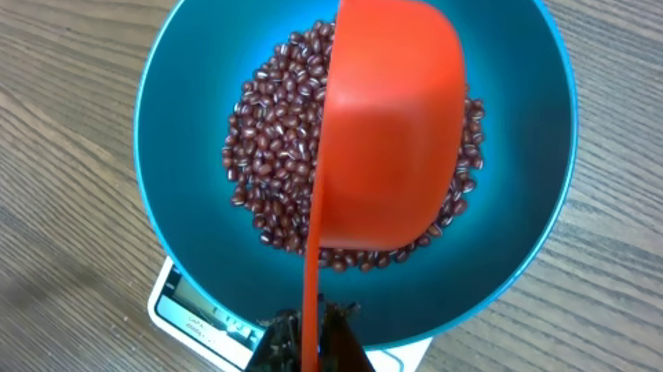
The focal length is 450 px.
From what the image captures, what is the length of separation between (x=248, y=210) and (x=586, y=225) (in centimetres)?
17.9

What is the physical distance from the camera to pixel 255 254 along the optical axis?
0.693 feet

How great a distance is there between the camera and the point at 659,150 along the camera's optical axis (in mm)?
238

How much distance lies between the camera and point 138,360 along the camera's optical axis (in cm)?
28.4

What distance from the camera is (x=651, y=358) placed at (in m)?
0.235

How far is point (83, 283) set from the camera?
0.294 metres

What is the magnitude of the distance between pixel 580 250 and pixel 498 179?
0.082 meters

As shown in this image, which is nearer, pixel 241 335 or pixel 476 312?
pixel 476 312

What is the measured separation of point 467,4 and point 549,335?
0.176 m

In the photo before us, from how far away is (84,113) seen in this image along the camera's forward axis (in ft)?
0.987

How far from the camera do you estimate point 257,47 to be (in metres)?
0.220

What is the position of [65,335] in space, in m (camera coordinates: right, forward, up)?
(-0.177, 0.294, -0.099)

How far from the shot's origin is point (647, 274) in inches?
9.31

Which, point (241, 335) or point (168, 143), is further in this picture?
point (241, 335)

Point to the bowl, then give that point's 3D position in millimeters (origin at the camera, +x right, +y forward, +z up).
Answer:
[175, 79], at (-68, 191, 47)

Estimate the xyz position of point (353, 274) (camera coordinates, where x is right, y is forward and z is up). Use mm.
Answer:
(10, 215, -42)

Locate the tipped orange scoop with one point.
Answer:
(393, 131)

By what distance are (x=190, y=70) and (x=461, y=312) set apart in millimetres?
149

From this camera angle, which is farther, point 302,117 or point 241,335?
point 241,335
